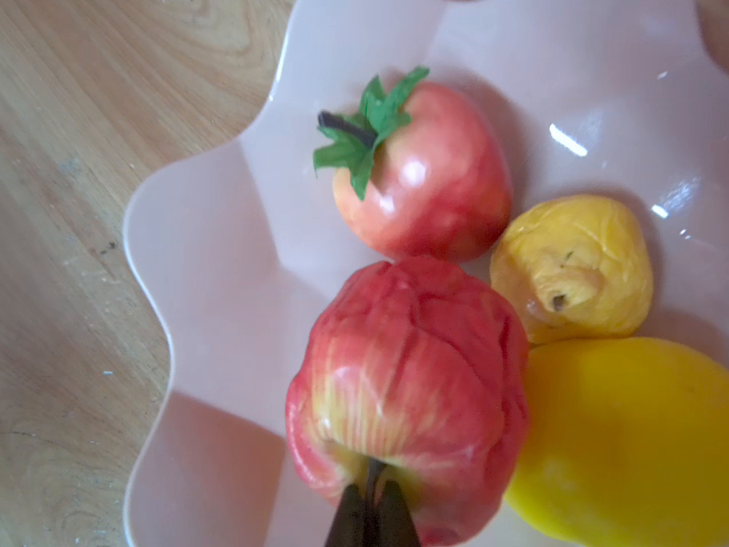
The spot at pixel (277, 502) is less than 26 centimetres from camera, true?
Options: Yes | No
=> Yes
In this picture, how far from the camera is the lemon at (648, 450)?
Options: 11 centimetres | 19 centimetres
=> 11 centimetres
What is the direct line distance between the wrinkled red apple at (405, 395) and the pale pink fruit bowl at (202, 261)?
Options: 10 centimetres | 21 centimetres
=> 10 centimetres
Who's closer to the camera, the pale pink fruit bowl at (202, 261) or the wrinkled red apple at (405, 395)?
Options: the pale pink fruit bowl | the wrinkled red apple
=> the wrinkled red apple
